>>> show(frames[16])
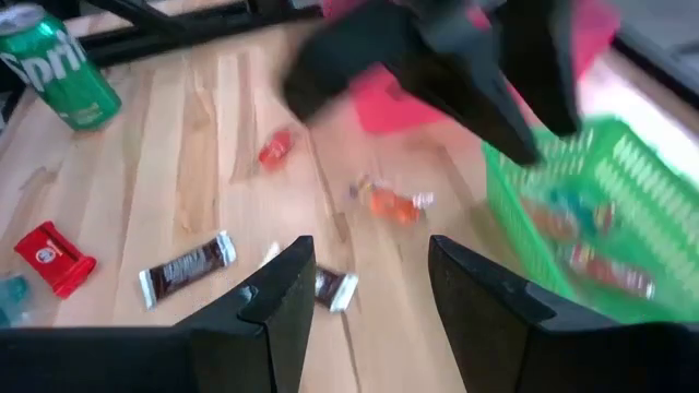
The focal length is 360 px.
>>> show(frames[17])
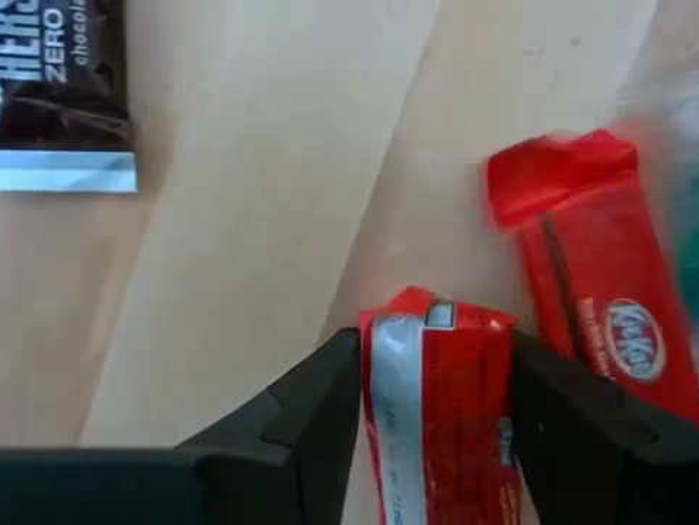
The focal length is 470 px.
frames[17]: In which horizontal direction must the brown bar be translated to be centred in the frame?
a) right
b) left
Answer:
a
